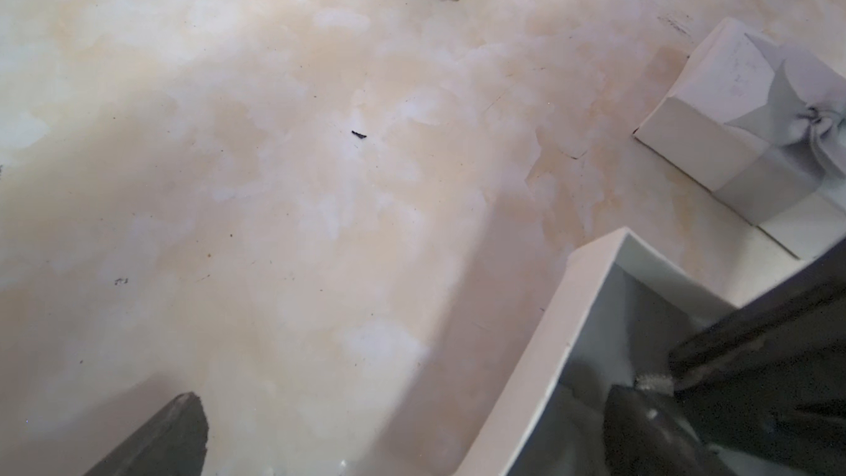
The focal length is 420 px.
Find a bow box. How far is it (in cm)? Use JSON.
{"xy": [766, 127], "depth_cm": 15.7}
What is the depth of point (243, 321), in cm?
12.3
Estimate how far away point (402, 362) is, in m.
0.123
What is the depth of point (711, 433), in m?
0.095
